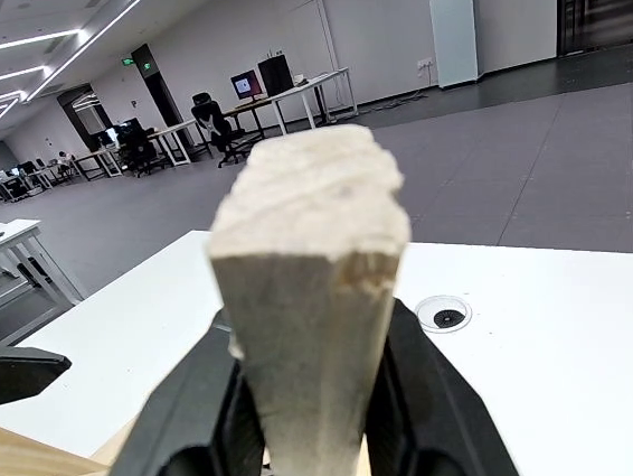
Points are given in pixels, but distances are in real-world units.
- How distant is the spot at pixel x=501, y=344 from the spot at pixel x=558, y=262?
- about 0.132 m
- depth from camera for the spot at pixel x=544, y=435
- about 0.220 m
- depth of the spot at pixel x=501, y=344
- about 0.292 m
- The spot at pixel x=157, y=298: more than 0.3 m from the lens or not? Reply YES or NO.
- YES
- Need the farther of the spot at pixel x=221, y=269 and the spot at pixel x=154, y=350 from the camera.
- the spot at pixel x=154, y=350
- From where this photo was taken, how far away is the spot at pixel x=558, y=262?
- about 0.358 m
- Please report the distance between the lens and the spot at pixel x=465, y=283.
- about 0.375 m
